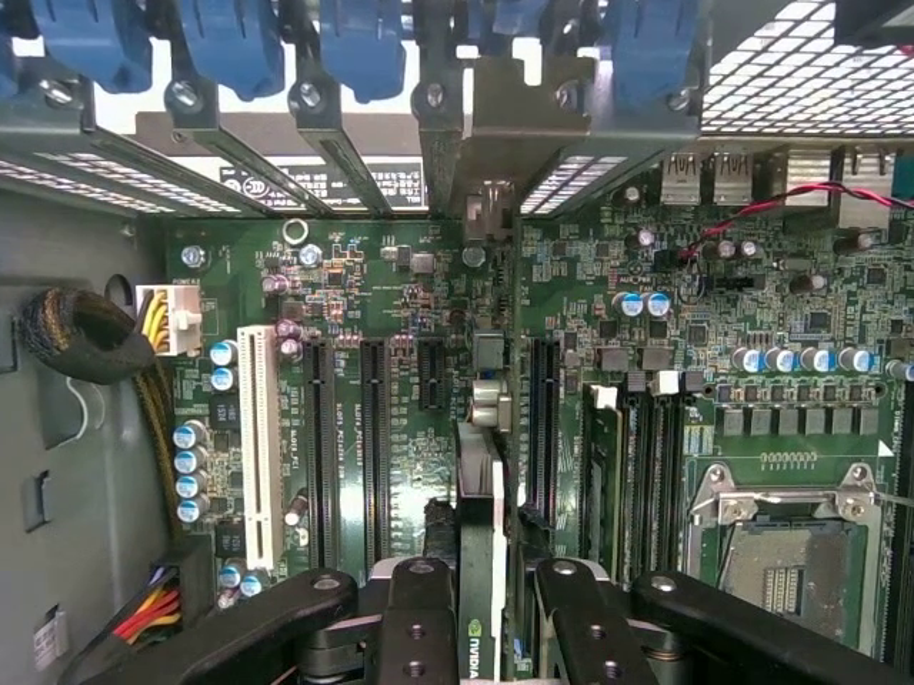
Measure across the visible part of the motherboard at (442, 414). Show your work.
True span ≈ 27.4 cm
Endpoints: (175, 402), (901, 435)
Apparent span = sqrt((901 - 175)^2 + (435 - 402)^2) = 727 px
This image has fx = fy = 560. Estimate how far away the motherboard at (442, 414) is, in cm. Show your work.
Depth = focal length * true span / apparent span = 560 * 27.4 / 727 = 21.1 cm
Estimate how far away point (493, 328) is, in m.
0.205
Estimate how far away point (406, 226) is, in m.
0.201
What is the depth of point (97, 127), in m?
0.094
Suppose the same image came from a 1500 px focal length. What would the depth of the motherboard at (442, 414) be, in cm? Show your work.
Depth = focal length * true span / apparent span = 1500 * 27.4 / 727 = 56.5 cm
